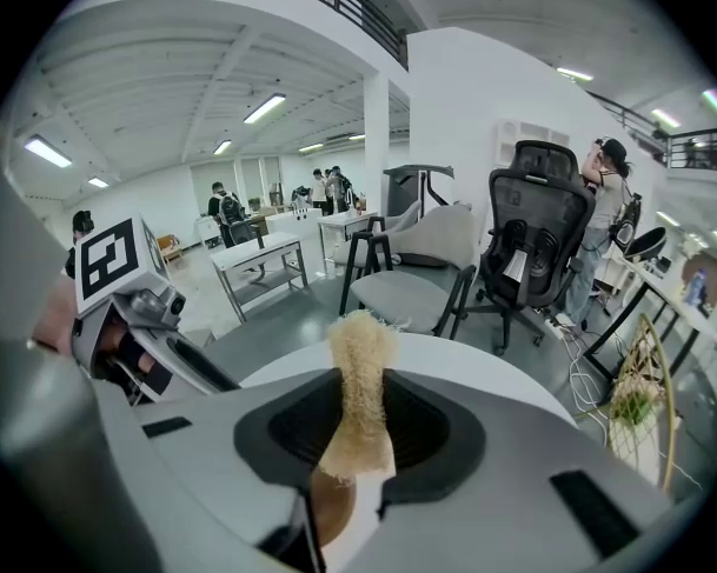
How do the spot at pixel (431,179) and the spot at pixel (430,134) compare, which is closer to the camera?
the spot at pixel (431,179)
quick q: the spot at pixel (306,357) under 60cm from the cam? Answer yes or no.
yes
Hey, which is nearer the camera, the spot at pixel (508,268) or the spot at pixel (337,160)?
the spot at pixel (508,268)
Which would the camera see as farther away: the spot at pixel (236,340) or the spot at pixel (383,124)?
the spot at pixel (383,124)
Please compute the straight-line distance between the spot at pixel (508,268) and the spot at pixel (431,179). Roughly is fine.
115cm
